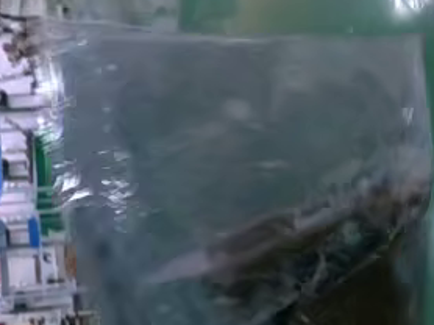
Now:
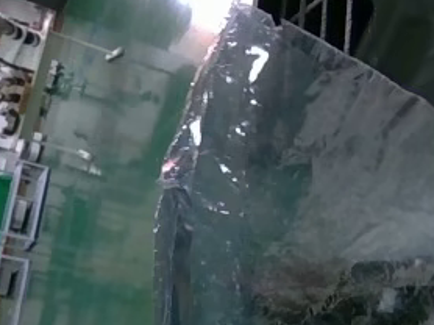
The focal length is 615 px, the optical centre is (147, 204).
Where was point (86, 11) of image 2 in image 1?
out of view
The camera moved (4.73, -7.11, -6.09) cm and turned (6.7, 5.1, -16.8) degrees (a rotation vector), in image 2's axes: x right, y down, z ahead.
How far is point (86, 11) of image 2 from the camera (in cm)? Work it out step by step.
Match in image 1: out of view, so can't triangulate
Depth by eye ≈ 752.1 cm
